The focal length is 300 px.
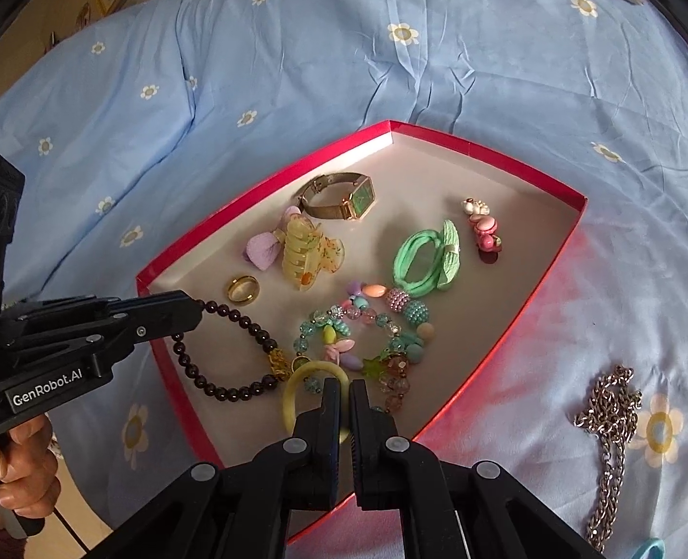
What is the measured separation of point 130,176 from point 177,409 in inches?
24.40

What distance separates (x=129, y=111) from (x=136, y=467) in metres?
0.762

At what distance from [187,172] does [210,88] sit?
11.93 inches

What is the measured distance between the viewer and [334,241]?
17.9cm

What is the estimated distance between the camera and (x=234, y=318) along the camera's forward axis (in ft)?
0.577

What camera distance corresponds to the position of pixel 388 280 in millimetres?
175

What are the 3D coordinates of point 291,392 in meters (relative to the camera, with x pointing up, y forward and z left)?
(-0.050, 0.124, 0.024)

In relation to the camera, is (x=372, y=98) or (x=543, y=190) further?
(x=372, y=98)

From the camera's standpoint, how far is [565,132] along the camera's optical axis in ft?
0.826

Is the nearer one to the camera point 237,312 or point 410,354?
point 410,354

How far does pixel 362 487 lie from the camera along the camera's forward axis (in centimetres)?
6.1

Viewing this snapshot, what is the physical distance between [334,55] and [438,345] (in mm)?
484

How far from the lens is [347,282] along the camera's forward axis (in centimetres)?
18.1

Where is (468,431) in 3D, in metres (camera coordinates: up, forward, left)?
(-0.065, 0.109, -0.055)

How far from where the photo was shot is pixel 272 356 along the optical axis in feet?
0.495

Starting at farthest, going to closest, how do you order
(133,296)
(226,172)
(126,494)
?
(226,172)
(133,296)
(126,494)

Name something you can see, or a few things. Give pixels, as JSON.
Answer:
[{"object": "dark bead bracelet", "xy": [233, 350]}]

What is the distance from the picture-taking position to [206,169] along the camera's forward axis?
1.315 ft
